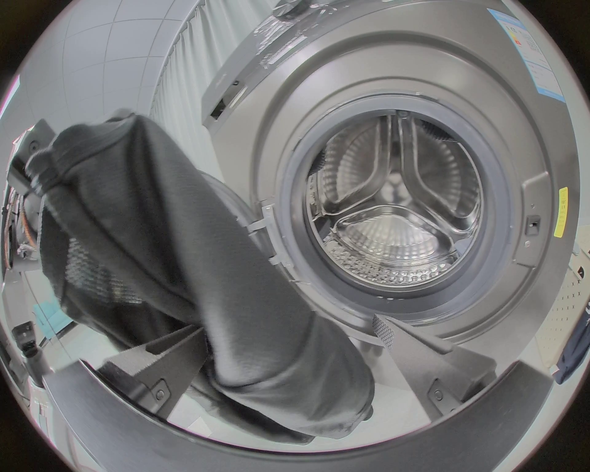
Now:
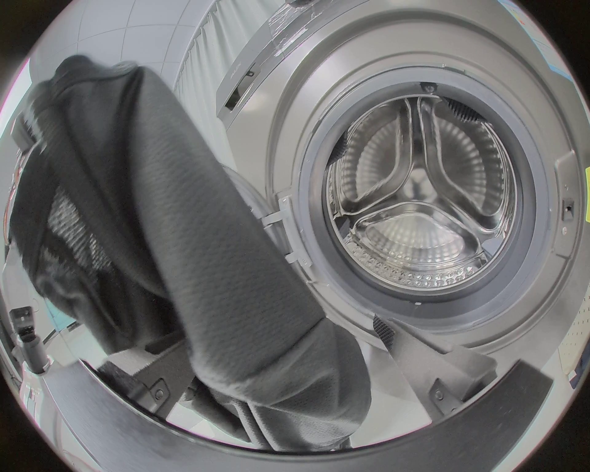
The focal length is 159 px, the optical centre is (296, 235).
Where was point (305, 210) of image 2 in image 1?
[287, 218]
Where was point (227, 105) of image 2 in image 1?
[212, 114]
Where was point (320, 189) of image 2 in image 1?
[301, 197]
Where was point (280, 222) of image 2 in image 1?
[264, 229]
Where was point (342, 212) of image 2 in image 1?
[323, 212]
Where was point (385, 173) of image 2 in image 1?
[365, 176]
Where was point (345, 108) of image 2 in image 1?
[324, 128]
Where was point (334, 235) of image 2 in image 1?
[315, 238]
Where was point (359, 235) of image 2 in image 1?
[339, 234]
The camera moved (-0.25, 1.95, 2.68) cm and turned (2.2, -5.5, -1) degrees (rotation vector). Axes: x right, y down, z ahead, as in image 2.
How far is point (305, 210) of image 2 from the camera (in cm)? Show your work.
Match in image 1: (287, 218)
Lens distortion: small
Corrected for the turn = (287, 218) rotated by (-2.2, 5.5, 1) degrees = (303, 224)
Disparity in y = 224 − 210 = 14 px
Pixels from centre = 224 − 235 = -11 px
Depth = (focal length × move down − pixels from centre × move ahead) / disparity = (159 × 1.95 − (-11) × 2.68) / 14 = (310.05 − (-29.48)) / 14 = 339.53 / 14 = 24.3 cm
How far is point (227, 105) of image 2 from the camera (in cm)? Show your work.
Match in image 1: (212, 114)
Lens distortion: too large to triangulate
Depth ≈ 25.3 cm
